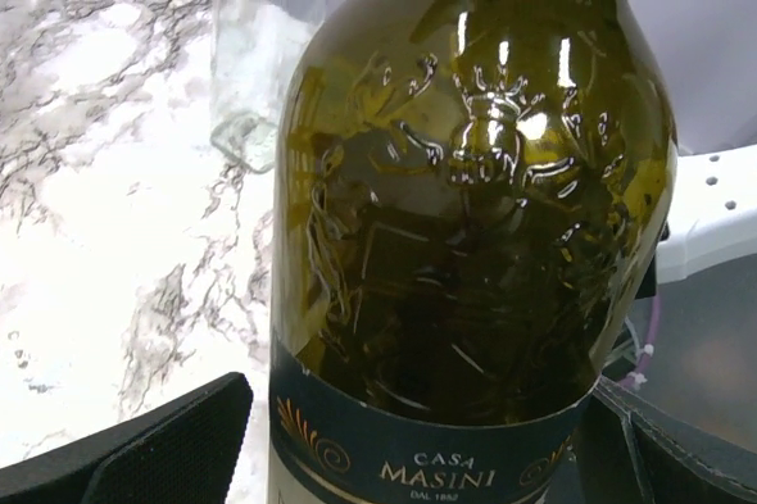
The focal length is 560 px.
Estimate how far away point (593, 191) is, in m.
0.080
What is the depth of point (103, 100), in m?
0.403
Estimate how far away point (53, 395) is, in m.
0.305
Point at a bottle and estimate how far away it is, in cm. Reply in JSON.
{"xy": [479, 150], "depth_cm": 7.4}
